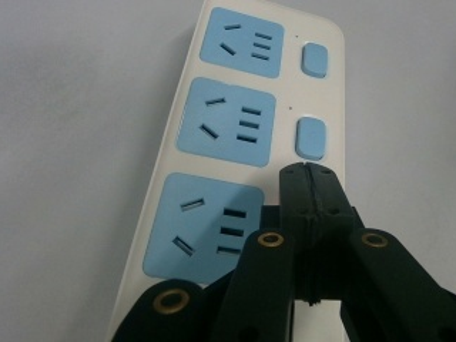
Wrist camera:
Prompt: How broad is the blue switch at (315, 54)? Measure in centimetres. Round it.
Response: 1cm

